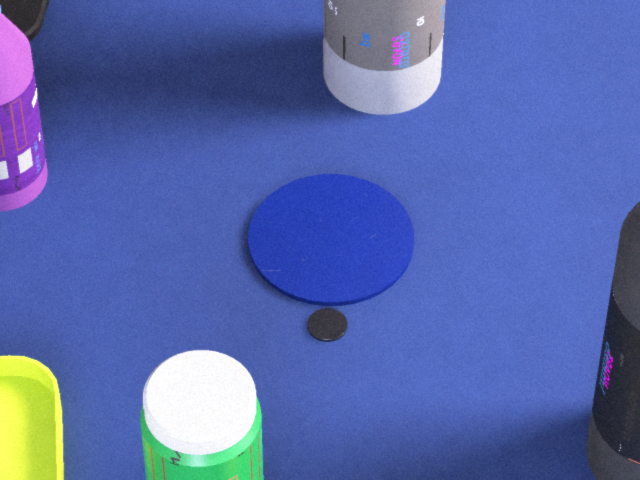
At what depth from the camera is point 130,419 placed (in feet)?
4.30

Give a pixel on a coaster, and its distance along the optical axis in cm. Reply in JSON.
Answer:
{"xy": [331, 240], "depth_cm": 139.0}

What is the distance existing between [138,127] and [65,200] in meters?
0.07

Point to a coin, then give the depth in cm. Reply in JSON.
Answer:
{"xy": [327, 324], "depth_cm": 135.2}

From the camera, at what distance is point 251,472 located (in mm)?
1168

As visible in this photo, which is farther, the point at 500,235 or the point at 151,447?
the point at 500,235

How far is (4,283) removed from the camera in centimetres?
137.4

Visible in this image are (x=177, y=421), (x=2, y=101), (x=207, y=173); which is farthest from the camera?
(x=207, y=173)

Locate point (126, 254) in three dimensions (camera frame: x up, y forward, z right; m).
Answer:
(-0.009, 1.388, -0.117)

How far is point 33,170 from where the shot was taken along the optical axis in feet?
4.59

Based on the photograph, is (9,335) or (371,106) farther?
(371,106)

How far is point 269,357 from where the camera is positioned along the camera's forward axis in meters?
1.34

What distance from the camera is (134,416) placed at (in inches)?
51.67

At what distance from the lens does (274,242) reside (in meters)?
1.39

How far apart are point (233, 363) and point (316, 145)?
316 mm

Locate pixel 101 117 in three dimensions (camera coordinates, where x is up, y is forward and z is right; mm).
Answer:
(78, 1460, -139)

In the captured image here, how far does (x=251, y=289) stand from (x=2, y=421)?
0.17m

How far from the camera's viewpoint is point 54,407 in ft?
4.31

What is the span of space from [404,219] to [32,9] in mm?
297
